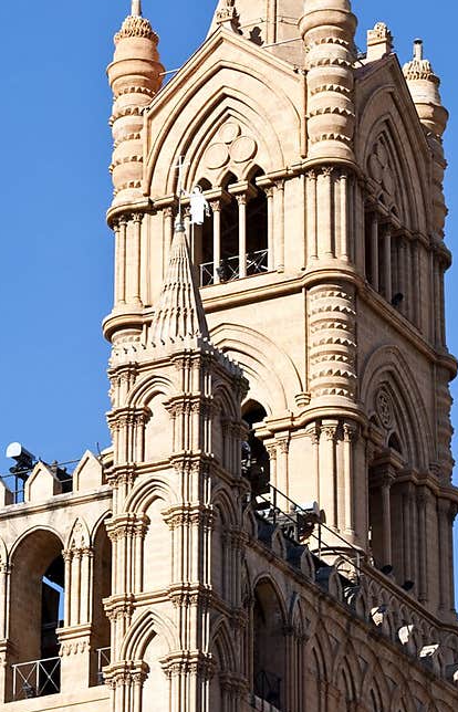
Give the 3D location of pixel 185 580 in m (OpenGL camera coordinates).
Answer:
(-1.01, -5.19, -76.69)

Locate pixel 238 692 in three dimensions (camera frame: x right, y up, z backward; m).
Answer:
(0.22, -7.78, -76.79)

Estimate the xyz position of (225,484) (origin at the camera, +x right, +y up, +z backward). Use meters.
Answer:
(-0.09, -3.06, -78.90)

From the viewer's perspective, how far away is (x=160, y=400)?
79.6 meters

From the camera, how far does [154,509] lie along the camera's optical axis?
78.5 metres

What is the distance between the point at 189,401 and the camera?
259ft

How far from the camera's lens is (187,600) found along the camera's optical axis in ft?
251

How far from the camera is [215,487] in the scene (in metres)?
78.4

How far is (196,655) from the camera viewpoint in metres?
75.6

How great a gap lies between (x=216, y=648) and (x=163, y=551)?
9.47 ft

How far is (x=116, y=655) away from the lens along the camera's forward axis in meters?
76.9

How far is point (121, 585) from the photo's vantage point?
7779 cm

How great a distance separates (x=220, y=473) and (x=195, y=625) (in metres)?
4.32

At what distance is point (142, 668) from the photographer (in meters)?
76.6

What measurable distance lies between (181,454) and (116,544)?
8.67ft
